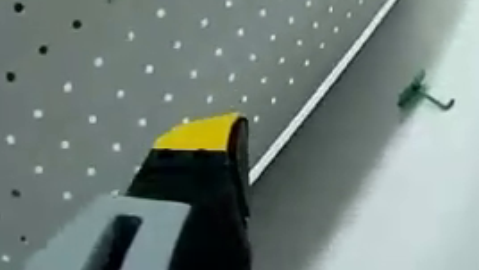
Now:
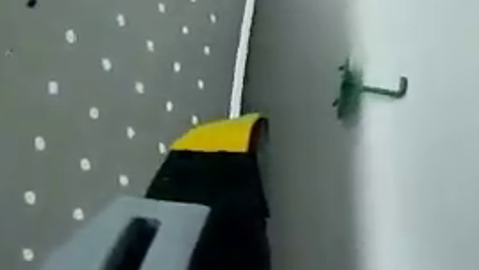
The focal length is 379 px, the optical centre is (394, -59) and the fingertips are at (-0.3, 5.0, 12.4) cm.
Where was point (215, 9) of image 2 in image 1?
[328, 38]
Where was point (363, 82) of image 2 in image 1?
[426, 93]
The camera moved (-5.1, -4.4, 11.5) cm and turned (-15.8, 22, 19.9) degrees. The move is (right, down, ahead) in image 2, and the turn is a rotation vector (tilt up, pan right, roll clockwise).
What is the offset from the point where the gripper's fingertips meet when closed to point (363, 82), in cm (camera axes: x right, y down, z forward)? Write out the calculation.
In image 1: (426, 93)
Lens distortion: small
With the camera's turn undone = (426, 93) rotated by (15.8, -22, -19.9) degrees = (313, -10)
Shift in y = -10 - 82 = -92 px
Pixels from centre = -10 - (-59) = 49 px
Depth = (focal length * move down - pixels from centre * move ahead) / shift = (379 * (-4.4) - 49 * 11.5) / (-92) = (-1667.6 - 563.5) / (-92) = -2231.1 / (-92) = 24.3 cm
Right of the camera: about -2.1 cm
Down from the camera: about 9.5 cm
From the fingertips = (right, down, depth) - fingertips = (-2.1, 9.5, 24.3) - (-0.3, 5.0, 12.4) = (-1.8, 4.5, 11.9) cm
Between the fingers? no
